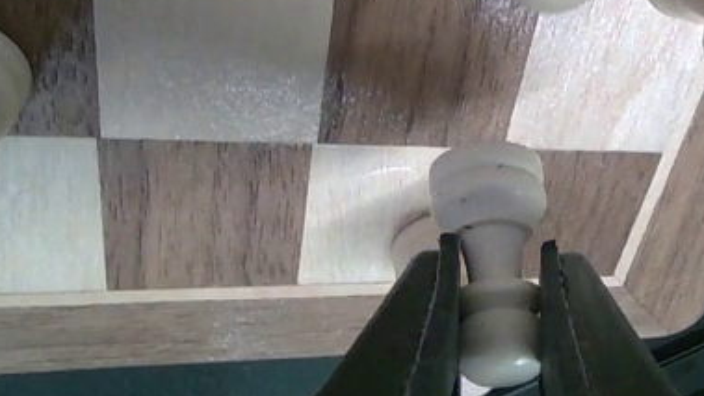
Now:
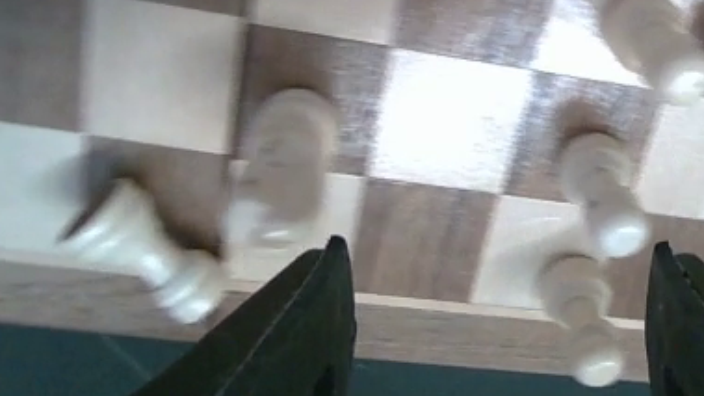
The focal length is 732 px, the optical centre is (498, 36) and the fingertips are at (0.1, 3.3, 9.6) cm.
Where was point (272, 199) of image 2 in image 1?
out of view
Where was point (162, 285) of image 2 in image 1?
out of view
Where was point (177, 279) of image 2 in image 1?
out of view
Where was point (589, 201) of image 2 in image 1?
[449, 141]
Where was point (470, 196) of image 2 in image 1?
[272, 150]
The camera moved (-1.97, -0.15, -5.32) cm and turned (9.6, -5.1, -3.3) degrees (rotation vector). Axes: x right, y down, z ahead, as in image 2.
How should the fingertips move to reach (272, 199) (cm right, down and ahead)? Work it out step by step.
Same point in image 1: out of view, so can't triangulate
Depth by eye ≈ 11.7 cm
Right of the camera = (x - centre x) * depth / focal length = (272 - 498) * 11.7 / 732 = -3.6 cm
Down from the camera = (y - centre y) * depth / focal length = (199 - 36) * 11.7 / 732 = 2.6 cm
From the fingertips = (right, down, depth) - fingertips = (-3.6, 2.6, 11.7) - (0.1, 3.3, 9.6) = (-3.7, -0.7, 2.1) cm
Would closing now pinch that exact spot? no
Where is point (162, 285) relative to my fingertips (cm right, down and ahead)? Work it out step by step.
Same point in image 1: out of view, so can't triangulate
Depth by eye ≈ 14.7 cm
Right of the camera = (x - centre x) * depth / focal length = (162 - 498) * 14.7 / 732 = -6.7 cm
Down from the camera = (y - centre y) * depth / focal length = (285 - 36) * 14.7 / 732 = 5.0 cm
From the fingertips = (right, down, depth) - fingertips = (-6.7, 5.0, 14.7) - (0.1, 3.3, 9.6) = (-6.8, 1.7, 5.1) cm
Would closing now pinch that exact spot? no
